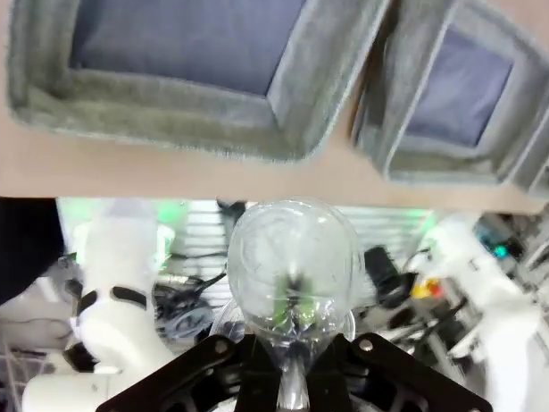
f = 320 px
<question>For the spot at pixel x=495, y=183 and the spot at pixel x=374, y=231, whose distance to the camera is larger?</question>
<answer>spot at pixel x=374, y=231</answer>
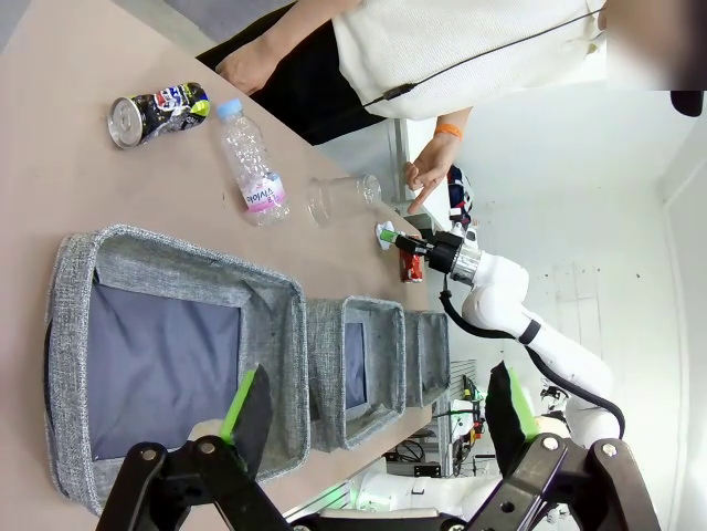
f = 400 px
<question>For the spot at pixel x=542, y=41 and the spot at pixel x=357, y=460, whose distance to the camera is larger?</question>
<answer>spot at pixel x=357, y=460</answer>
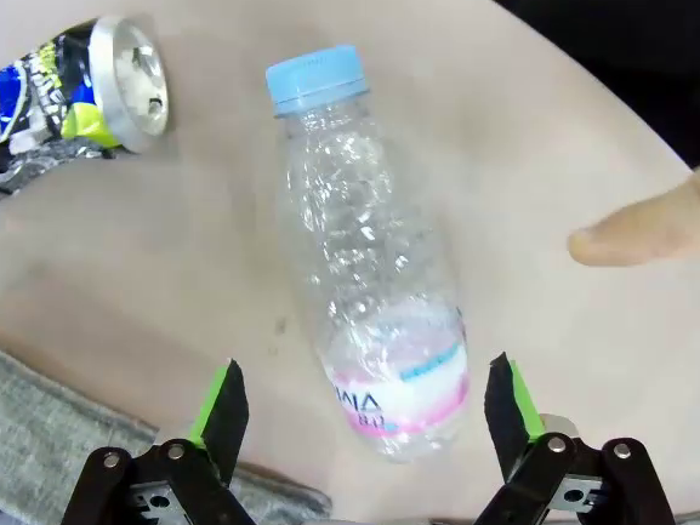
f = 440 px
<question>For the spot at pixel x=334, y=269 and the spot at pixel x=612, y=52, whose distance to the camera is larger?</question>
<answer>spot at pixel x=612, y=52</answer>
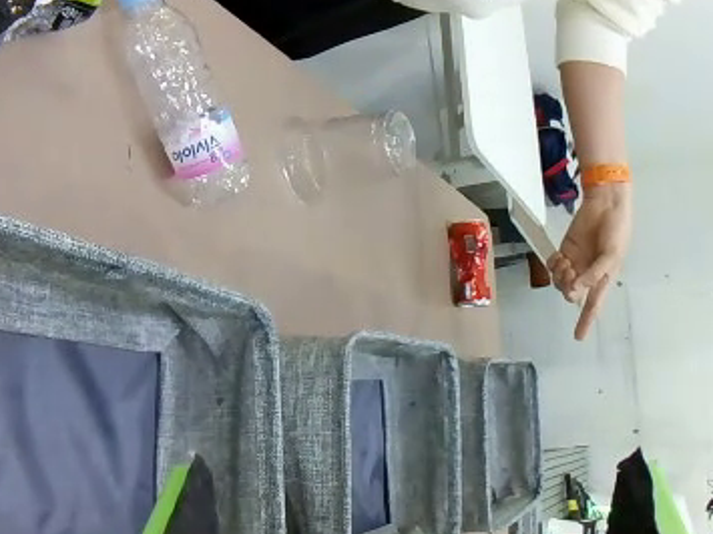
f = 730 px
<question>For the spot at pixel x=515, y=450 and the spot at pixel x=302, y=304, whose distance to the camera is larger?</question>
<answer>spot at pixel x=515, y=450</answer>
